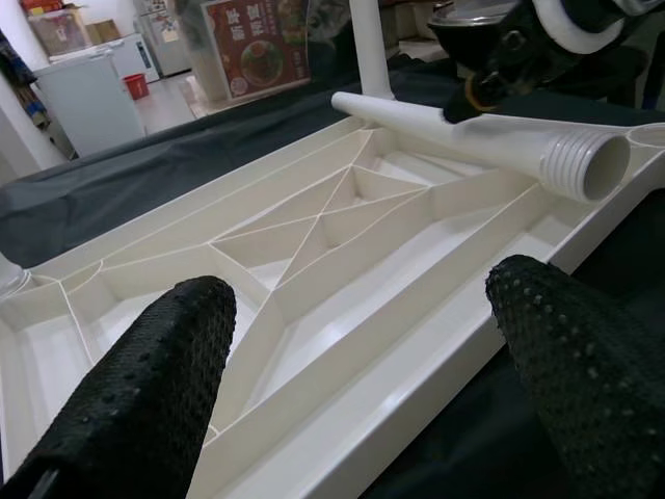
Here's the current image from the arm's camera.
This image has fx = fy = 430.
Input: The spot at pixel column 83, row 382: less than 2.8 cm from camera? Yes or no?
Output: no
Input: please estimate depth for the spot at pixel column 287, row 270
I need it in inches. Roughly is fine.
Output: approximately 11 in
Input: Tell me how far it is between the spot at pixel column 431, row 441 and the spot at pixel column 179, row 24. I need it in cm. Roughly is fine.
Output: approximately 79 cm
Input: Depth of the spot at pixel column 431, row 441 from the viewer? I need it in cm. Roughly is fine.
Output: approximately 21 cm
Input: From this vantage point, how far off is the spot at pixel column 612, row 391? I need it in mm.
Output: approximately 62 mm
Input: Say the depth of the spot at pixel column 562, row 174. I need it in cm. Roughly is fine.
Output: approximately 26 cm
